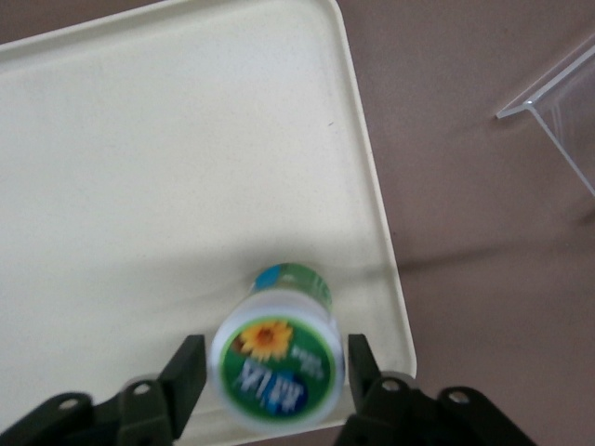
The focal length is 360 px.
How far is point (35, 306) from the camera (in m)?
0.233
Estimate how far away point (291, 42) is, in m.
0.210
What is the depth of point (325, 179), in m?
0.217
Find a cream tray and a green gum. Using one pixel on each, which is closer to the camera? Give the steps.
Cream tray: pixel (186, 138), depth ≈ 21.9 cm
Green gum: pixel (278, 367), depth ≈ 13.3 cm
Comparison: 13.3 < 21.9
Closer: green gum
